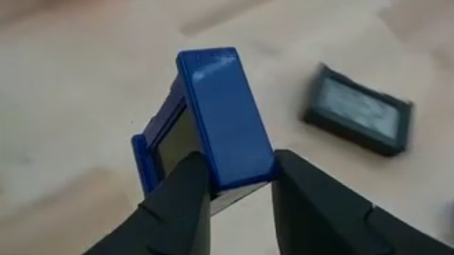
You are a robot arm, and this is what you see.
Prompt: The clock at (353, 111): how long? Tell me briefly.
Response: Roughly 62 mm at its longest.

